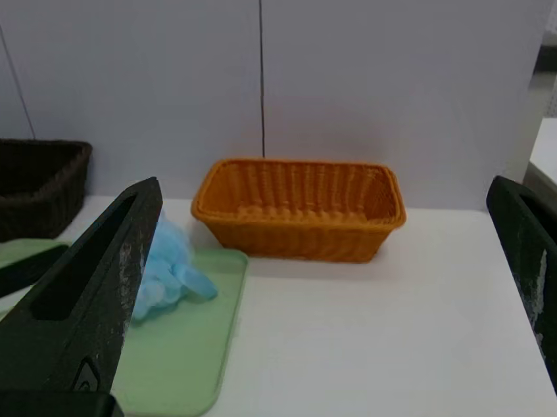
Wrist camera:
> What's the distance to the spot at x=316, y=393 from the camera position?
42.9 centimetres
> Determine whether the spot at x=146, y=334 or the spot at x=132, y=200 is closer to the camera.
The spot at x=132, y=200
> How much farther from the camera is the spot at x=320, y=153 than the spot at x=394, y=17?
12.7 centimetres
